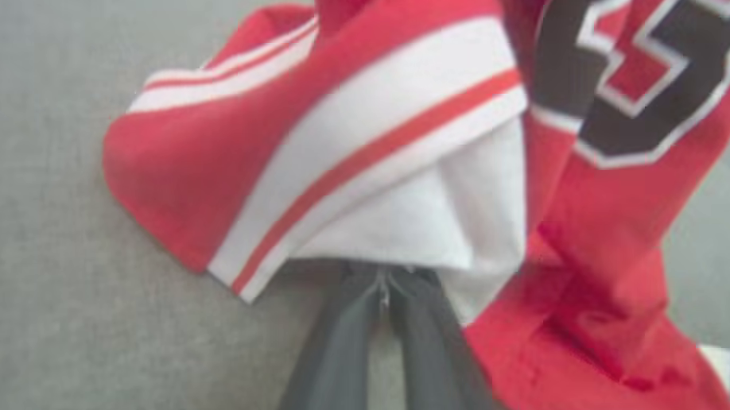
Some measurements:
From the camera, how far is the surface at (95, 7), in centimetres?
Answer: 15.0
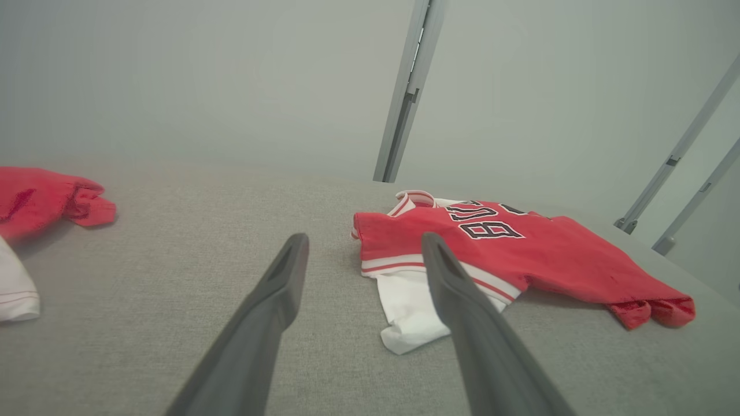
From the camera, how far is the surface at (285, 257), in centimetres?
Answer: 9.1
